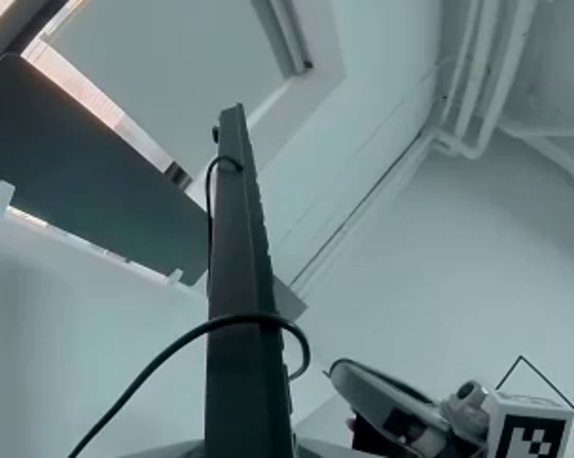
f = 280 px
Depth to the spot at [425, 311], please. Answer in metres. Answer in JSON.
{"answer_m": 2.01}

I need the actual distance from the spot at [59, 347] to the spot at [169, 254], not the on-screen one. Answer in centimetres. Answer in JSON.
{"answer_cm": 55}

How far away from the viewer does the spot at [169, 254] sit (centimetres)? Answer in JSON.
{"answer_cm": 79}

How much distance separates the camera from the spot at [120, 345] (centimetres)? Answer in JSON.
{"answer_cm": 35}

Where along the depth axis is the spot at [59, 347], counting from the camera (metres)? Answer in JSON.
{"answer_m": 0.25}

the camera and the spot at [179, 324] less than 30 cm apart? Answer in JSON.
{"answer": false}

